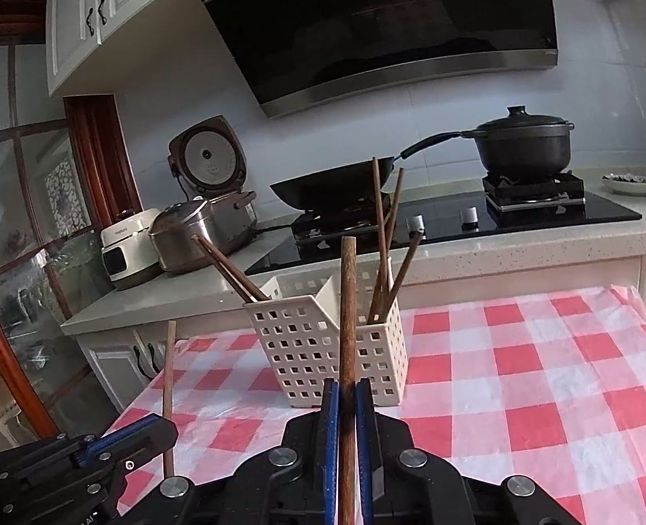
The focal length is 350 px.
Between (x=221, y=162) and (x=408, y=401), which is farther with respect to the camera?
(x=221, y=162)

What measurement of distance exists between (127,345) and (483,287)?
892mm

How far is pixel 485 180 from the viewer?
2.570 ft

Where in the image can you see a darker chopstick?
(347, 317)

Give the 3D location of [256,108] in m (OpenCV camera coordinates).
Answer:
(-0.233, -0.538, 1.109)

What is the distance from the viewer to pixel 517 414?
280mm

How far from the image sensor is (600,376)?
0.275 meters

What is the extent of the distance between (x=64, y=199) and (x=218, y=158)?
2.437ft

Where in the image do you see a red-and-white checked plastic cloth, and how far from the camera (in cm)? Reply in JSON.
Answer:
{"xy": [567, 384], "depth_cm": 28.8}

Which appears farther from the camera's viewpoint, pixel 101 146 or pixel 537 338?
pixel 101 146

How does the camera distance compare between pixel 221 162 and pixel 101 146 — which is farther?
pixel 101 146

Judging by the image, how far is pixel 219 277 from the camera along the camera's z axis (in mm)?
768

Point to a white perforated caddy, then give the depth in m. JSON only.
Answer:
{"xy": [309, 351], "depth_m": 0.358}

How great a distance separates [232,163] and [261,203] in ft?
0.627

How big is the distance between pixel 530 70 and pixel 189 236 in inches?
44.24

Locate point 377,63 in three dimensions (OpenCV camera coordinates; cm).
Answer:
(13.9, -56.3, 84.6)

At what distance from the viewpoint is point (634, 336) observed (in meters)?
0.304

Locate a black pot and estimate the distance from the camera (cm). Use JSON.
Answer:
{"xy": [522, 140], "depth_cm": 58.4}

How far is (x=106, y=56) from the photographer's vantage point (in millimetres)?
884

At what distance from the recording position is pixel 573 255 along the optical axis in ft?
1.415

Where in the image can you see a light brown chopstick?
(168, 367)

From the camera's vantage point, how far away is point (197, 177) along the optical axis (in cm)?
115.8
